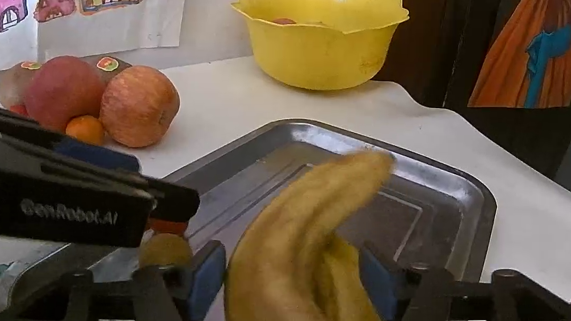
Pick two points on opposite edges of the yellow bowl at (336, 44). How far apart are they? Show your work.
Actual size ≈ 16.8 cm
Edge pixels: (250, 39), (395, 31)
Apparent size = √((395 - 250)² + (39 - 31)²) = 145 px
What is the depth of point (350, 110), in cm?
43.9
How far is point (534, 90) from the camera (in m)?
0.90
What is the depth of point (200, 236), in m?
0.23
